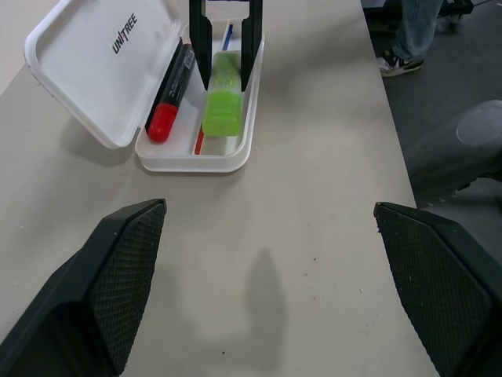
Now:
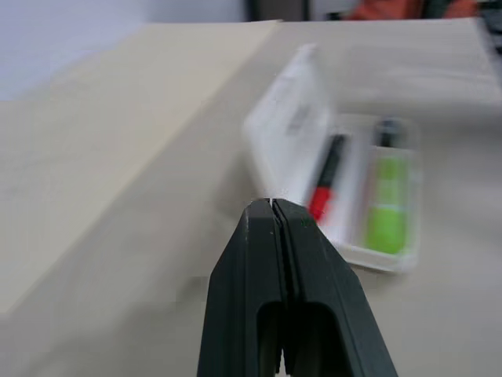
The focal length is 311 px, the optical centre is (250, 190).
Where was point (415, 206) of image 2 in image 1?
[258, 105]
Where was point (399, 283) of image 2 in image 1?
[239, 180]
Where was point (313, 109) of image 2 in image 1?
[142, 19]
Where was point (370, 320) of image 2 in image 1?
on the gripper
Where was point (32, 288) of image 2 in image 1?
out of view
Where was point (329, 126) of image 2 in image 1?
[173, 36]
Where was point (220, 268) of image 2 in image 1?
on the gripper
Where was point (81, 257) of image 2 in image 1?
out of view
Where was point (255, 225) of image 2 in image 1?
on the gripper
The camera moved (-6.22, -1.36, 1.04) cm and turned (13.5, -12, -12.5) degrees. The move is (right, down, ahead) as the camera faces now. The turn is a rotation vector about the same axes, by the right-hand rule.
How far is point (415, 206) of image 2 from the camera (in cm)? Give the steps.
In image 1: (258, 105)
Lens distortion: small
Corrected for the turn = (258, 105) rotated by (-13.5, 12, 12.5) degrees = (333, 189)
Shift in x = 333 − 415 = -82 px
Pixels from centre = 333 − 250 = 83 px
Depth = (focal length × move right − pixels from centre × move ahead) ÷ shift = (311 × (-6.22) − 83 × 1.04) ÷ (-82) = (-1934.42 − 86.32) ÷ (-82) = -2020.74 ÷ (-82) = 24.6 cm
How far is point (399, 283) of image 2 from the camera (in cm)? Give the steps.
In image 1: (239, 180)
Lens distortion: small
Corrected for the turn = (239, 180) rotated by (-13.5, 12, 12.5) degrees = (299, 259)
Shift in x = 299 − 399 = -100 px
Pixels from centre = 299 − 250 = 49 px
Depth = (focal length × move right − pixels from centre × move ahead) ÷ shift = (311 × (-6.22) − 49 × 1.04) ÷ (-100) = (-1934.42 − 50.96) ÷ (-100) = -1985.38 ÷ (-100) = 19.9 cm
